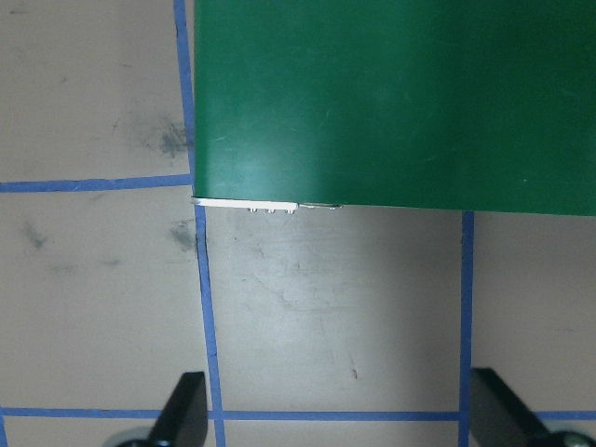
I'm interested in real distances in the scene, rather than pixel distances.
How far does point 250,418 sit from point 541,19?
1.385ft

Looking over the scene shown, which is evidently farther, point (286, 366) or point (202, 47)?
point (286, 366)

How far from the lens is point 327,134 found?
0.307 meters

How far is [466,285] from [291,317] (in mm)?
164

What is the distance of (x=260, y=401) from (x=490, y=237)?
27.0 cm

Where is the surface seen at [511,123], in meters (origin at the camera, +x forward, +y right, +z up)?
(0.297, 0.145, 0.069)

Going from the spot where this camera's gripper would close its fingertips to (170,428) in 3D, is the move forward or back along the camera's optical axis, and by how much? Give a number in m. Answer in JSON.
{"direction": "back", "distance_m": 0.049}

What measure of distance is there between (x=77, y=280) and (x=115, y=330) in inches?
2.40

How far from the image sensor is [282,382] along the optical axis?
42.3cm

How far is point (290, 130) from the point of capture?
0.309 m

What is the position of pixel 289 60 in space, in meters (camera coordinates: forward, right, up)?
(0.302, -0.009, 0.114)

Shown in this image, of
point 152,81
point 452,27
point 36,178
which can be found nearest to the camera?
point 452,27

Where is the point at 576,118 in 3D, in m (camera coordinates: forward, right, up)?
(0.294, 0.189, 0.071)

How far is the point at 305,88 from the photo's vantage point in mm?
304

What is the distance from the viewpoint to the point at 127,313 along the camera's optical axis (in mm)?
425

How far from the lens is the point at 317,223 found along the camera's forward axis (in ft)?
1.291

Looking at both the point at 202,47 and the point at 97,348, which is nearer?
the point at 202,47

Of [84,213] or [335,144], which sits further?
[84,213]

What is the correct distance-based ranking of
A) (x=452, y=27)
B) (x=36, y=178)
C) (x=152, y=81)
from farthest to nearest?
(x=36, y=178) → (x=152, y=81) → (x=452, y=27)

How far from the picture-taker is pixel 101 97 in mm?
390

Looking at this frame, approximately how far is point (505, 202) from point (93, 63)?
0.364 metres

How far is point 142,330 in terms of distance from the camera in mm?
427

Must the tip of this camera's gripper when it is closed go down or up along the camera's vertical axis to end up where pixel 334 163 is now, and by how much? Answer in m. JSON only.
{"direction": "up", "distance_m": 0.101}

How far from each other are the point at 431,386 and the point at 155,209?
0.310 metres

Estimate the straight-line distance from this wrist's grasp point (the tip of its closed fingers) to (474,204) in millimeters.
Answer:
196

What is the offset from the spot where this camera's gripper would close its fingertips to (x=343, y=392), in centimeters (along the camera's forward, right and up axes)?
(25.9, 2.8, -10.7)

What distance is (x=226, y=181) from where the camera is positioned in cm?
31.7
